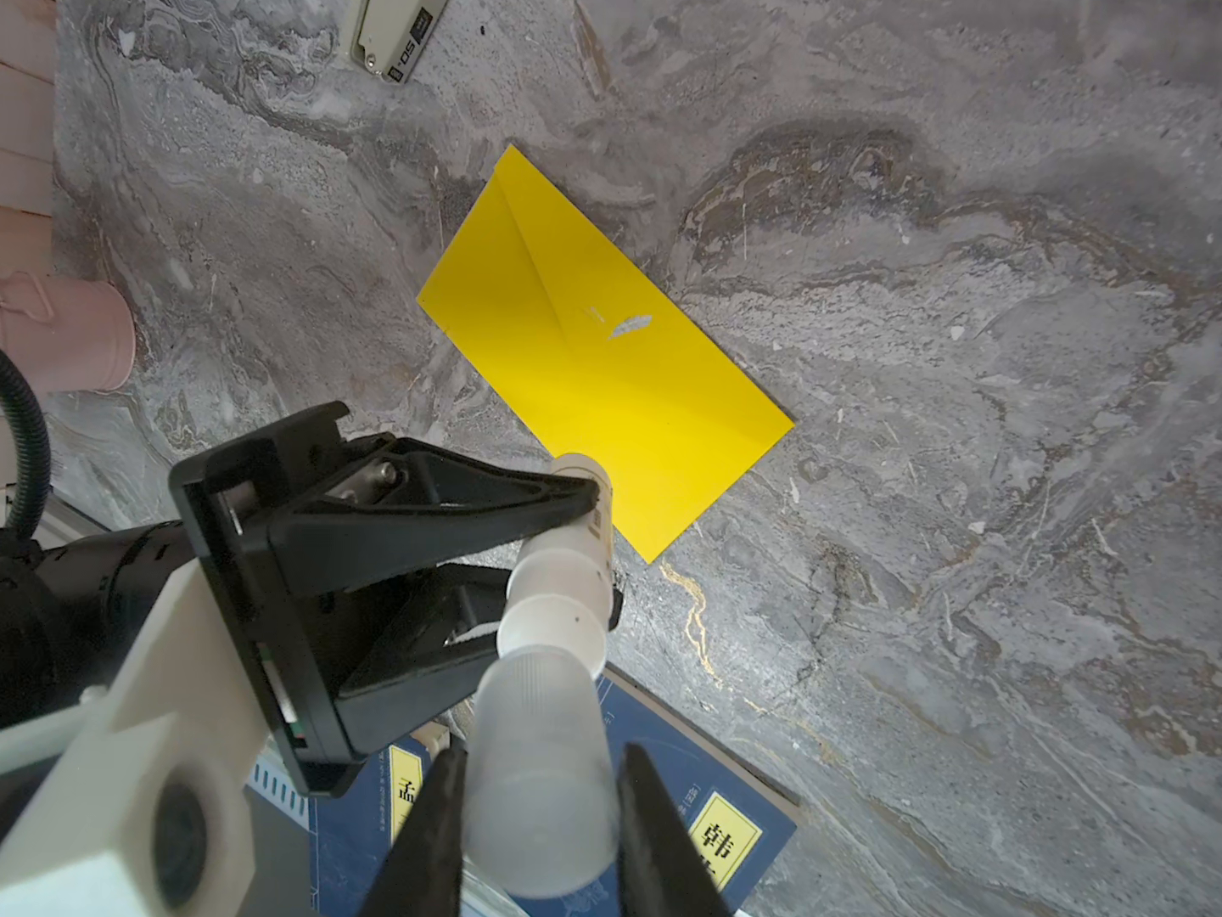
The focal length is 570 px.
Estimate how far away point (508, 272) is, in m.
0.350
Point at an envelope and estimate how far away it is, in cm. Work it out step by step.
Pixel: (608, 351)
Edges: (459, 230), (722, 494)
Size in pixels = sqrt((722 - 459)^2 + (494 - 230)^2) = 373 px
Actual size ≈ 21.9 cm
Distance from the camera = focal length * actual size / size in pixels = 570 * 21.9 / 373 = 33.5 cm
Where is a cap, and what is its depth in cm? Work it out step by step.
Pixel: (535, 728)
Edges: (467, 771), (612, 771)
Size in pixels = 612 - 467 = 145 px
Actual size ≈ 2.1 cm
Distance from the camera = focal length * actual size / size in pixels = 570 * 2.1 / 145 = 8.3 cm
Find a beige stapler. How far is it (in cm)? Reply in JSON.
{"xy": [395, 15], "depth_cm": 33.3}
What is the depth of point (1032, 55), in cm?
24.0
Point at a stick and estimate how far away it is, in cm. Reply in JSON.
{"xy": [568, 571], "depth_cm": 12.8}
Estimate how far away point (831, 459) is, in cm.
29.1
